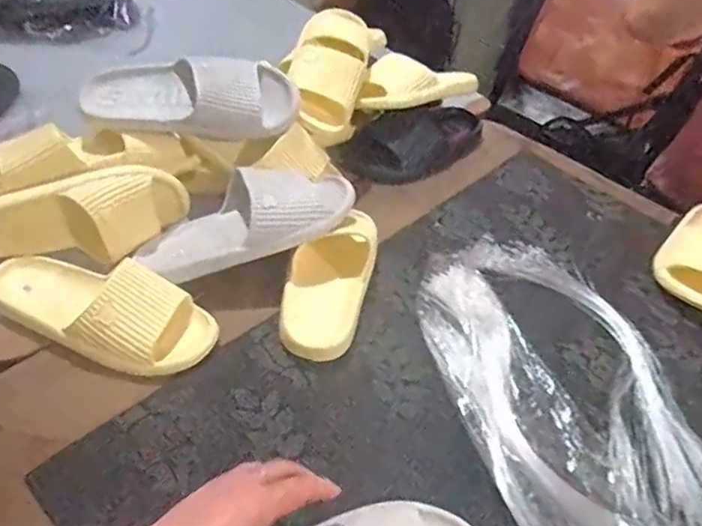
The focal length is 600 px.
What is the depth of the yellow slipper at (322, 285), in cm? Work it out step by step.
Edge pixels: (353, 209), (309, 360)
Actual size parallel to the image plane ≈ 18.4 cm
Size in the image = √((353 - 309)² + (360 - 209)²) = 157 px
Depth = focal length × actual size / size in the image = 600 × 18.4 / 157 = 70.3 cm
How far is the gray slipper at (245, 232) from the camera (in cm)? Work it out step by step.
Edge pixels: (133, 255), (352, 185)
Actual size parallel to the image plane ≈ 27.6 cm
Size in the image = √((352 - 133)² + (255 - 185)²) = 230 px
Depth = focal length × actual size / size in the image = 600 × 27.6 / 230 = 72.0 cm
